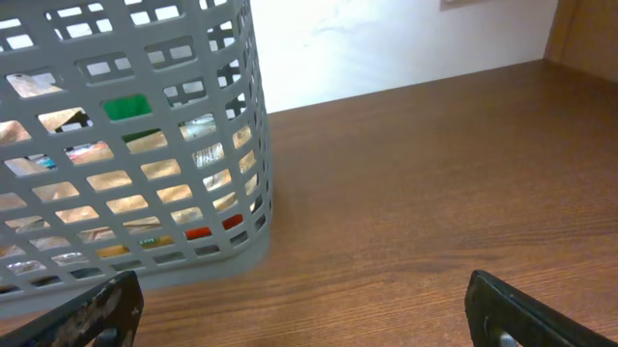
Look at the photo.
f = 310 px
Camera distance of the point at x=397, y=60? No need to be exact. 59 cm
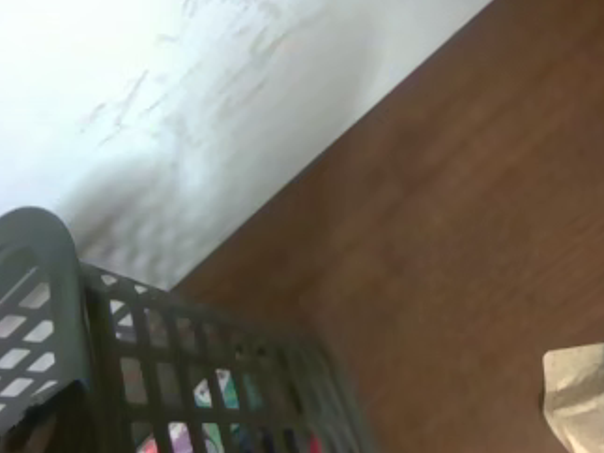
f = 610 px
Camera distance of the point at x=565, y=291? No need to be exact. 42 cm
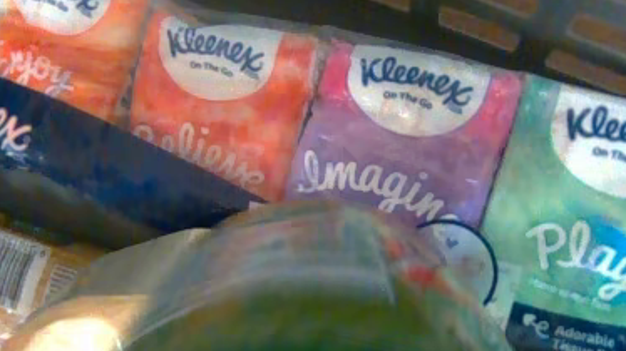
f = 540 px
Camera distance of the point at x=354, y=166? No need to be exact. 15 cm
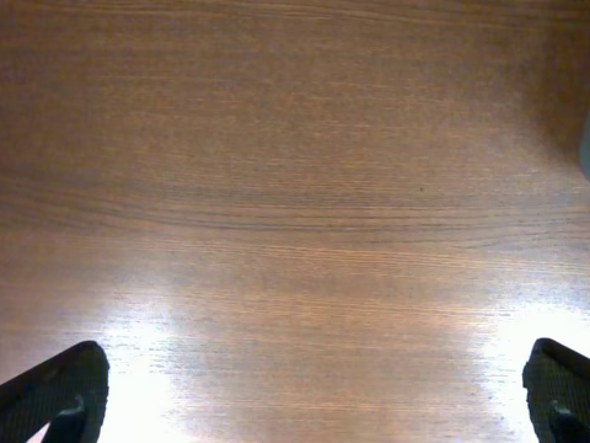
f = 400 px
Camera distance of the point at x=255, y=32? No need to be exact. 30 cm
